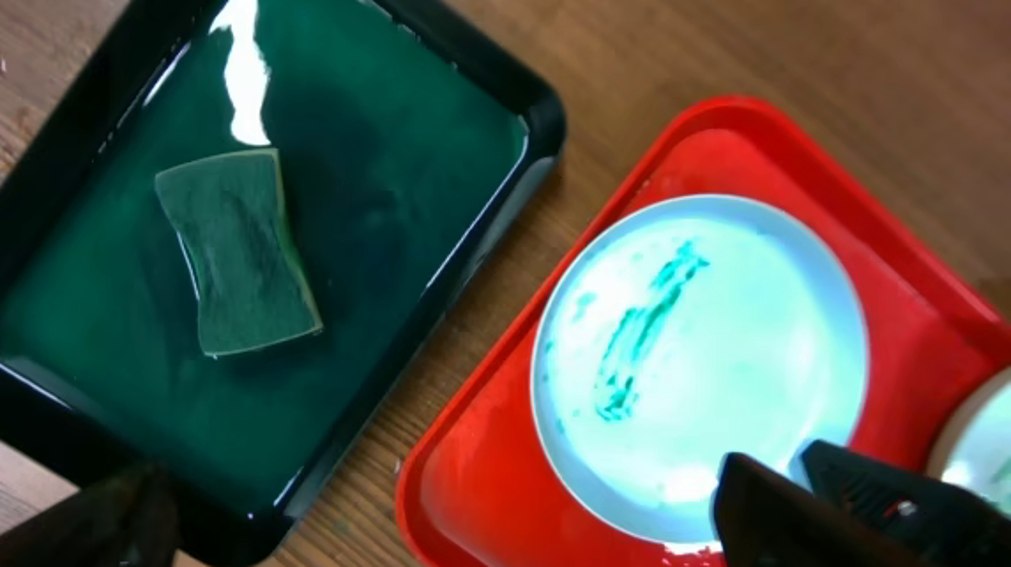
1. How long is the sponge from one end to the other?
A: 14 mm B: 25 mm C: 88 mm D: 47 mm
C: 88 mm
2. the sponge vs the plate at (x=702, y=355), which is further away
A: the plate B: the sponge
A: the plate
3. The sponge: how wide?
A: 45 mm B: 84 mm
A: 45 mm
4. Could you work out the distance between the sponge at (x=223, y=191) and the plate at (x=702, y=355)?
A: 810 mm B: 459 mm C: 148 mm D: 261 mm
D: 261 mm
